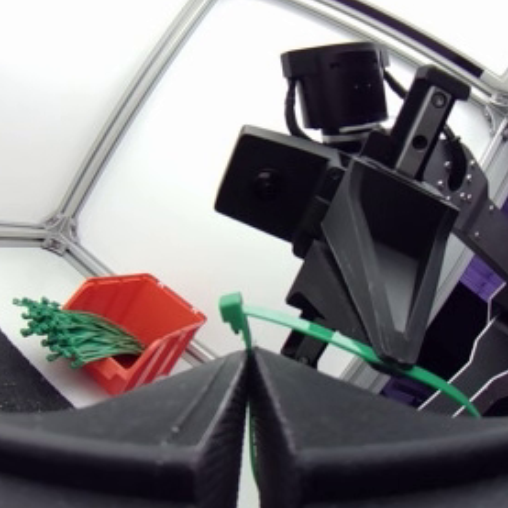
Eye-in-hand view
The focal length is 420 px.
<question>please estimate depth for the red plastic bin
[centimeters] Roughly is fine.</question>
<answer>roughly 72 centimeters</answer>
